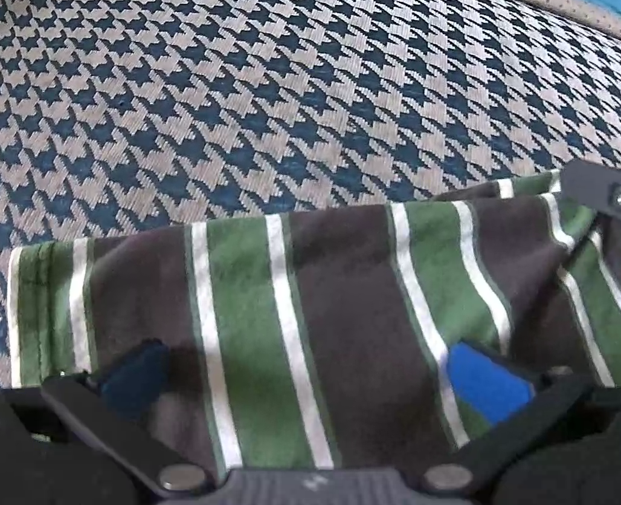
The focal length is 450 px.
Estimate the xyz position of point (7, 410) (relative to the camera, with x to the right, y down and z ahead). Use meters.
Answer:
(-0.060, 0.032, 0.071)

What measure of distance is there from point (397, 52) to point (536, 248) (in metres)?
0.14

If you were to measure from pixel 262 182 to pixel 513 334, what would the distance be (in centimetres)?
12.1

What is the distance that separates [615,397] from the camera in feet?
0.26

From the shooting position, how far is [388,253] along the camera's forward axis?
0.17 meters

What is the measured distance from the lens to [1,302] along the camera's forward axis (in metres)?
0.15

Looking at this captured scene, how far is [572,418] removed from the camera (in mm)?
77

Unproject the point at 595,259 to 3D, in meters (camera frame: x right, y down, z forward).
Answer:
(0.131, 0.004, 0.178)

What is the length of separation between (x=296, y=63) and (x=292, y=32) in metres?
0.03

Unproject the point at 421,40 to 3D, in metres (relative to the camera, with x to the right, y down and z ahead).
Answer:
(0.067, -0.128, 0.245)

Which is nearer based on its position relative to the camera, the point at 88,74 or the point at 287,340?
the point at 287,340

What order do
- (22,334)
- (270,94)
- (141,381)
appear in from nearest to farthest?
(141,381) < (22,334) < (270,94)

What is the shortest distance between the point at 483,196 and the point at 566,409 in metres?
0.13

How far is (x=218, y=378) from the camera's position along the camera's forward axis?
145 millimetres

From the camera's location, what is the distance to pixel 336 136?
0.21 metres

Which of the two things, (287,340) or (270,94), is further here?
(270,94)

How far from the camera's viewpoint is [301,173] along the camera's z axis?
0.640ft

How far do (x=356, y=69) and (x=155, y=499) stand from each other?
0.730 feet

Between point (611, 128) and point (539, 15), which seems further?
point (539, 15)

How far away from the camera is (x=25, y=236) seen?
170mm

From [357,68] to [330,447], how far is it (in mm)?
187

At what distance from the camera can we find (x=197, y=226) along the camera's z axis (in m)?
0.16

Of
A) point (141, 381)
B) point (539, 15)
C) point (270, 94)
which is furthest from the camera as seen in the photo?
point (539, 15)
